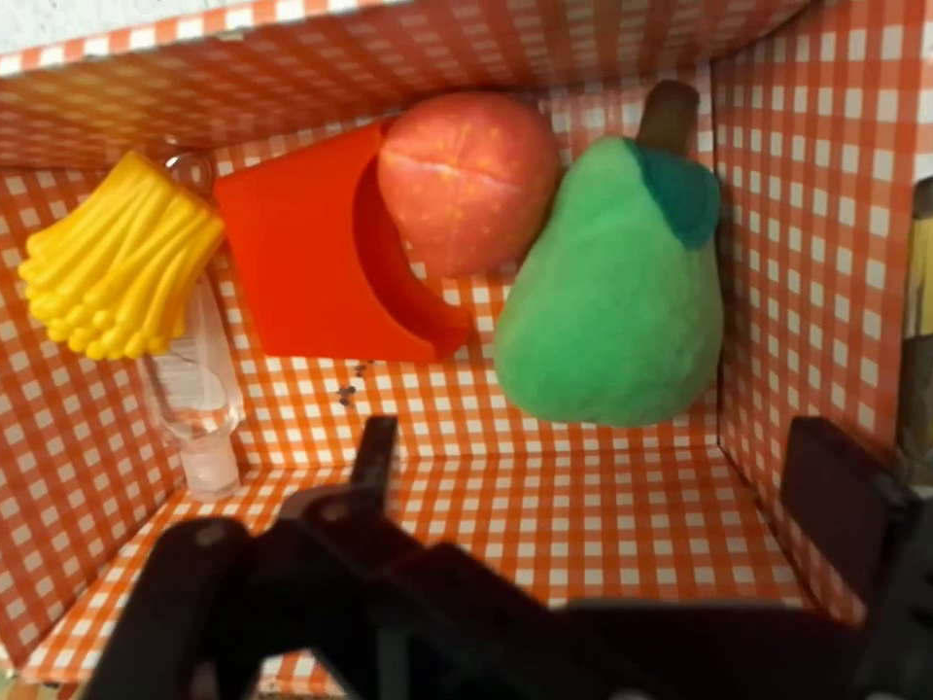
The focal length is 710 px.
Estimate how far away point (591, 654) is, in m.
0.076
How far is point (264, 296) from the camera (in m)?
0.241
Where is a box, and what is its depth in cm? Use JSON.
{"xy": [603, 511], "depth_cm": 23.9}
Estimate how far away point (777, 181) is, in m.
0.179
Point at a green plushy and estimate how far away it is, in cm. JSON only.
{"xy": [611, 317], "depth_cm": 18.0}
